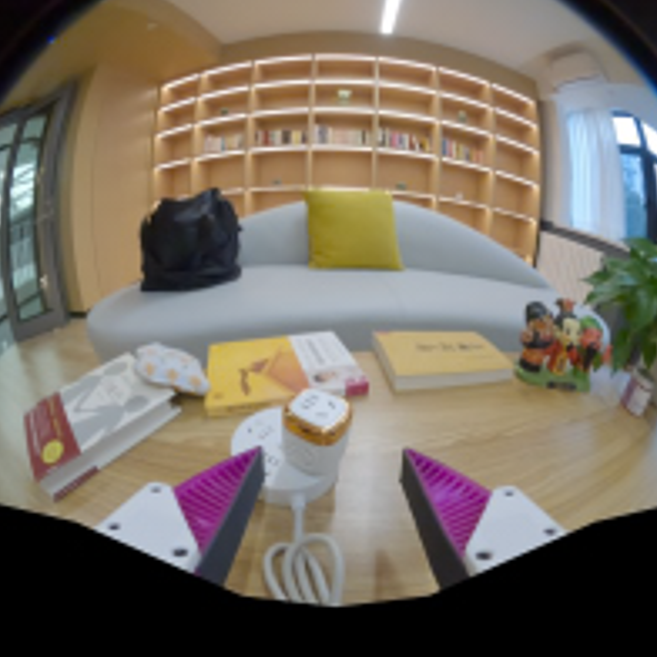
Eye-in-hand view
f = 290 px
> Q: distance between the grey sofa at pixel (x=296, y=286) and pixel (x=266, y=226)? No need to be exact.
45 centimeters
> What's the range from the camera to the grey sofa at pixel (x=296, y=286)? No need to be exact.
95 centimeters
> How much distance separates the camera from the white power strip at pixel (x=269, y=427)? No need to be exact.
26 centimeters
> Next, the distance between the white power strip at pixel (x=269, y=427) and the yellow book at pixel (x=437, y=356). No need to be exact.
26 centimeters
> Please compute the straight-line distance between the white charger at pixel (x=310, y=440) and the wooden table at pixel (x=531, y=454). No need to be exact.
26 centimeters
